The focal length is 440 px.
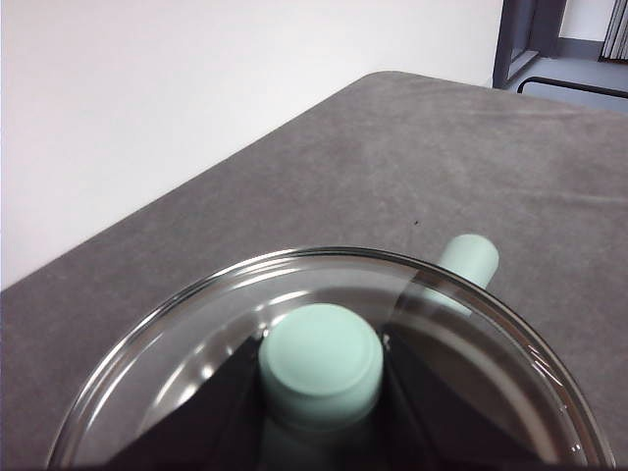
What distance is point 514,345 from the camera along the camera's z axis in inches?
5.90

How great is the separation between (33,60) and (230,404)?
442mm

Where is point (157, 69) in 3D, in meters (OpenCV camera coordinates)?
(-0.182, -0.185, 0.497)

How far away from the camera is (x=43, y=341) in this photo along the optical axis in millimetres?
390

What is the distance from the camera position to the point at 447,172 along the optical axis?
1.797 ft

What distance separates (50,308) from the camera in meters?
0.42

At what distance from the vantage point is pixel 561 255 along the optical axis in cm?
42.4

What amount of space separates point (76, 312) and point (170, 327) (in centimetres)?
30.1

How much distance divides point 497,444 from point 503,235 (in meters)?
0.41

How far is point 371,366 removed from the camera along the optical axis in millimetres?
96

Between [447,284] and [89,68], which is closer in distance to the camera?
[447,284]

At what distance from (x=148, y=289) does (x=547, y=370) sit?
1.222 ft

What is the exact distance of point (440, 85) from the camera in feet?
2.47

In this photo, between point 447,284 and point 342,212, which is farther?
point 342,212

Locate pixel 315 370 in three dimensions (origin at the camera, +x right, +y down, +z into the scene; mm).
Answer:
(-1, 28, 94)

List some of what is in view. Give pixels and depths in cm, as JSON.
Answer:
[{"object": "lid", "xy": [197, 325], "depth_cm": 17.0}]

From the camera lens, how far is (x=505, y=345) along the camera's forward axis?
0.15 m

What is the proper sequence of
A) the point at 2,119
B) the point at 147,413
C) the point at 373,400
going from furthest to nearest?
the point at 2,119 > the point at 147,413 > the point at 373,400
